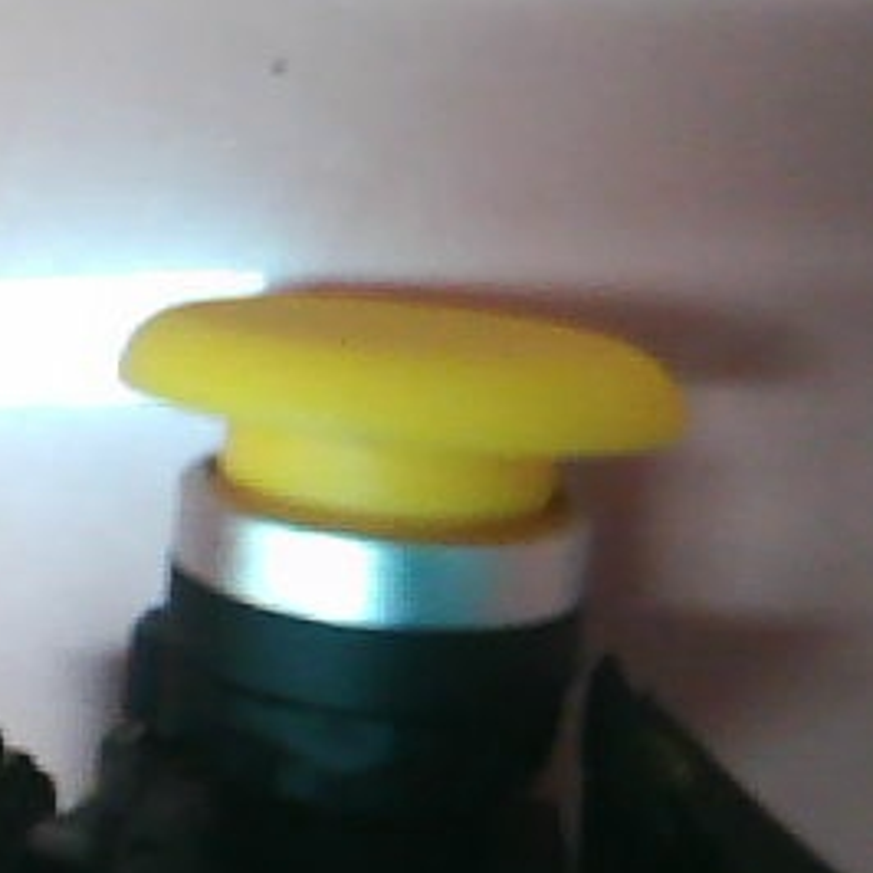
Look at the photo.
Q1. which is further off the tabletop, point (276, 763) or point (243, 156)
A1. point (276, 763)

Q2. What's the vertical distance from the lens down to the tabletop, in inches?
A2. 5.3 inches

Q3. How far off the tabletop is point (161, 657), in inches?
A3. 1.2 inches

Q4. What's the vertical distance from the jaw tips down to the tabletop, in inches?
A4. 0.9 inches

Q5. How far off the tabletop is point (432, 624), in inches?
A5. 1.5 inches

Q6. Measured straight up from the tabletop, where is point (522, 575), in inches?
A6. 1.3 inches

